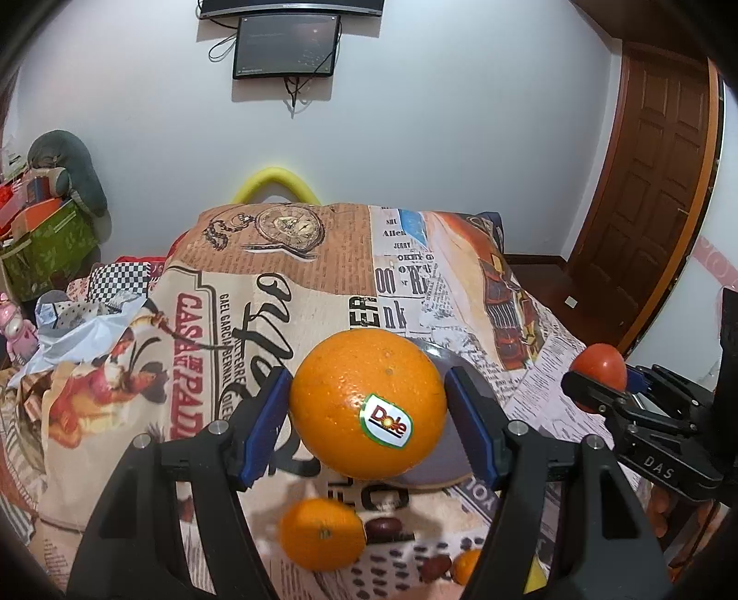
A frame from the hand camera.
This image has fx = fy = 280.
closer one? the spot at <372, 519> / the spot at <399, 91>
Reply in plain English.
The spot at <372, 519> is closer to the camera.
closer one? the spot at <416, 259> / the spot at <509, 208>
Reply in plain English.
The spot at <416, 259> is closer to the camera.
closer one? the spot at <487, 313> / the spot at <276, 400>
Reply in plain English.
The spot at <276, 400> is closer to the camera.
